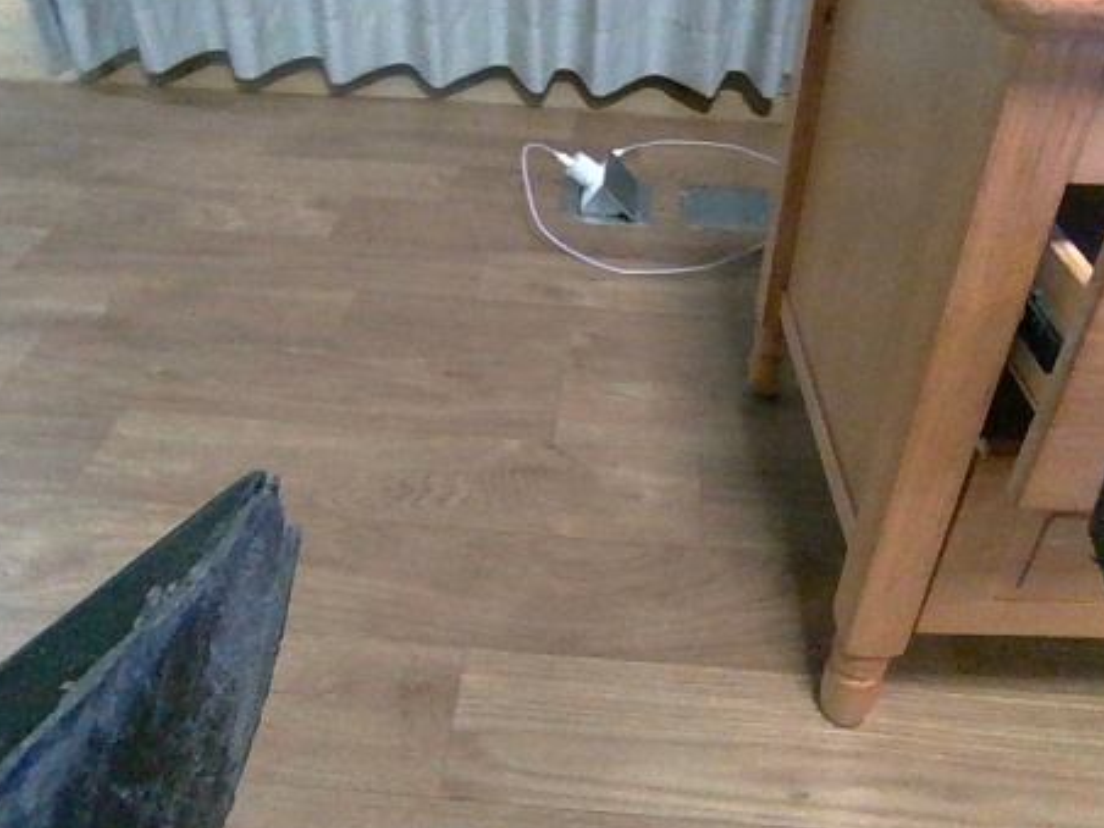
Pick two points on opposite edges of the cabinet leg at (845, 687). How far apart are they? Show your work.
Real size ≈ 3.7 cm
Edges: (821, 681), (878, 696)
Size in pixels = √((878 − 821)² + (696 − 681)²) = 59 px
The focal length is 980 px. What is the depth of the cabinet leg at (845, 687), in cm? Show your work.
Distance from the camera = focal length × real size / size in pixels = 980 × 3.7 / 59 = 61.5 cm
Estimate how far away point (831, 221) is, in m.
0.710
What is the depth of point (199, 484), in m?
0.854
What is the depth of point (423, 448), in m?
0.901
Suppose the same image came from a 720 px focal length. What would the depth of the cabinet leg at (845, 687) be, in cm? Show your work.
Distance from the camera = focal length × real size / size in pixels = 720 × 3.7 / 59 = 45.2 cm
